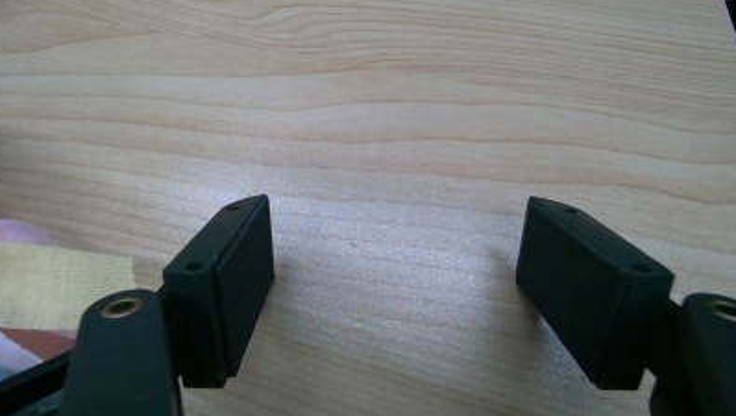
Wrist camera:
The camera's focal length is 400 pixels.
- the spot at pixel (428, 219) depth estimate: 112 mm
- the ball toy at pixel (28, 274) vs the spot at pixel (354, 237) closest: the ball toy at pixel (28, 274)
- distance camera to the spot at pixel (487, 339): 97 mm
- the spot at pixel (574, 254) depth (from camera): 74 mm
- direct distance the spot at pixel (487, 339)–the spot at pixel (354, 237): 42 mm
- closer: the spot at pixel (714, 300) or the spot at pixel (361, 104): the spot at pixel (714, 300)
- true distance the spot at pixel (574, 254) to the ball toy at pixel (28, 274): 108 mm
